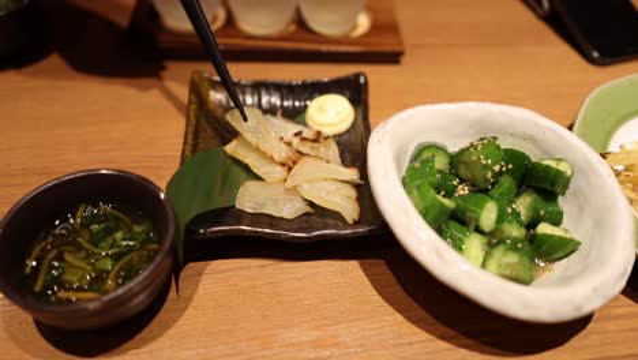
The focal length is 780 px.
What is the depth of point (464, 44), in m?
0.801
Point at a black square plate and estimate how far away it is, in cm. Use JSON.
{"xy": [291, 108], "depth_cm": 69.9}
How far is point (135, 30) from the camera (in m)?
0.786
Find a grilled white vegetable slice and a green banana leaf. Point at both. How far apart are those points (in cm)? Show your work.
Grilled white vegetable slice: at (270, 199), depth: about 59.3 cm
Green banana leaf: at (203, 188), depth: about 58.1 cm
Offset in the image plane: about 5.0 cm
Depth offset = 59.3 - 58.1 = 1.2 cm
Straight-line distance = sqrt(offset in the image plane^2 + depth offset^2) = sqrt(5.0^2 + 1.2^2) = 5.1 cm
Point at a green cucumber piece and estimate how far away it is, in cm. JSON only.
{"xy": [479, 162], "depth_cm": 56.1}
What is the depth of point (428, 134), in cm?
60.0
